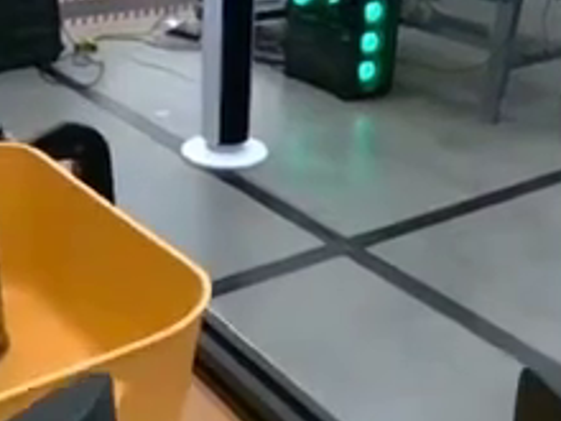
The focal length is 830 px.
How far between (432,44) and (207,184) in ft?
6.963

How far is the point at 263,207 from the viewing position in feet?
8.603

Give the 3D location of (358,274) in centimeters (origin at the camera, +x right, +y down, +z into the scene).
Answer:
(21.0, 17.9, 228.9)

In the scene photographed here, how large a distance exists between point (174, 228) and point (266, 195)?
0.388 metres

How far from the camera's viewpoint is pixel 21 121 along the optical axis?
3153 millimetres

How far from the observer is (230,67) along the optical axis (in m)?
2.861

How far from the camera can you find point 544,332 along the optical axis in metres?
2.062

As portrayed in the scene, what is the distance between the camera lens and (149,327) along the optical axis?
35.1 cm

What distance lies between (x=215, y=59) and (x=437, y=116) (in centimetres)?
111.0

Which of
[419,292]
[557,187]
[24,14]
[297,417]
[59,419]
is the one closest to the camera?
[59,419]

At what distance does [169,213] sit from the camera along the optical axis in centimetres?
256.7

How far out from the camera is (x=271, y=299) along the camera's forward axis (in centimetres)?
214.3

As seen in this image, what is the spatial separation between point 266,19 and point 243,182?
1.503 metres

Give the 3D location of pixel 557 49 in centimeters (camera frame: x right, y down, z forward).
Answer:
(120.0, -69.5, 373.8)

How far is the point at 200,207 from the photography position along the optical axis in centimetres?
259.9

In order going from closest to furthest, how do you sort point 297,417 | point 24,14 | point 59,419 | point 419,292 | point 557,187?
point 59,419
point 297,417
point 419,292
point 557,187
point 24,14

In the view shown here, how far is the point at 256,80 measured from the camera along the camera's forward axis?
3.835 m

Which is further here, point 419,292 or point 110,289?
point 419,292

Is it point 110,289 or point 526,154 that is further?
point 526,154

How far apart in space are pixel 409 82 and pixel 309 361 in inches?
89.21

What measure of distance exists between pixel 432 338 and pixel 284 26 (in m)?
2.224

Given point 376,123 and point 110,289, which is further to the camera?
point 376,123

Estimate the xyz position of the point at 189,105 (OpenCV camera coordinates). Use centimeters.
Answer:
(-38.2, -42.8, 344.7)
